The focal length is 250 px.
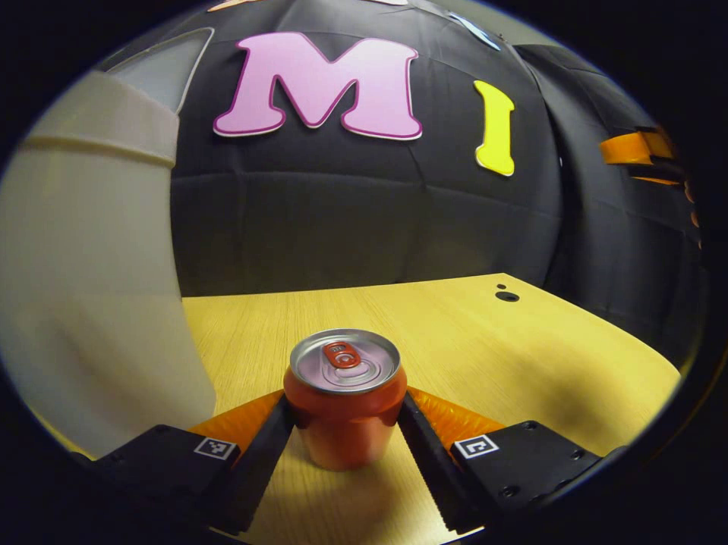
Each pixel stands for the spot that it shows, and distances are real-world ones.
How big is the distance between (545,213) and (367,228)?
566 mm

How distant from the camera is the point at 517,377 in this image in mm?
239

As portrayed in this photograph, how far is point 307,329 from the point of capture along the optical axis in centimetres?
34.2

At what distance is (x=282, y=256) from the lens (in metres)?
0.424

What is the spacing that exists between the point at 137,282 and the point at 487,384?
0.350 m

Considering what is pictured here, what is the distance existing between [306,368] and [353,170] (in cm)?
37.3

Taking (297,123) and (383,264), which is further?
(383,264)

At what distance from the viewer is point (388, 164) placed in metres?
0.391

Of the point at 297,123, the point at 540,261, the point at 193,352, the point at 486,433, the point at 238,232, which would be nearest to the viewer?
the point at 486,433

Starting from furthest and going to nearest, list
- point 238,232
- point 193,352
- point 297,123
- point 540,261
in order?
point 540,261 > point 238,232 > point 297,123 > point 193,352

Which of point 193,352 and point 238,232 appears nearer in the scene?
point 193,352

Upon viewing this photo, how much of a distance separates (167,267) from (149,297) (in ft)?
0.116

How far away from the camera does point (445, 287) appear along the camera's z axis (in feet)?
1.708

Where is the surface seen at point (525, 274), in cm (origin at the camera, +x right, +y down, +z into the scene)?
(51.7, 0.1, 65.1)

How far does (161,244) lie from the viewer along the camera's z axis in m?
0.130

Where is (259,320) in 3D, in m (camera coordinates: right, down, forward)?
(-0.167, 0.087, 0.356)

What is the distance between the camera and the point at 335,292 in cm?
47.0

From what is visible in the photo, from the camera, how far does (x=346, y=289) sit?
48.9 centimetres

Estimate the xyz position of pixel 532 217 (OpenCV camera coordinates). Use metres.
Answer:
(0.481, -0.178, 0.553)

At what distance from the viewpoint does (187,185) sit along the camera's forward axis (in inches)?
11.87

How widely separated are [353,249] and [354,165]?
0.177 meters

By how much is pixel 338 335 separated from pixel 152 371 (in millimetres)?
136

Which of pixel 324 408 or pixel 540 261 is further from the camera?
pixel 540 261
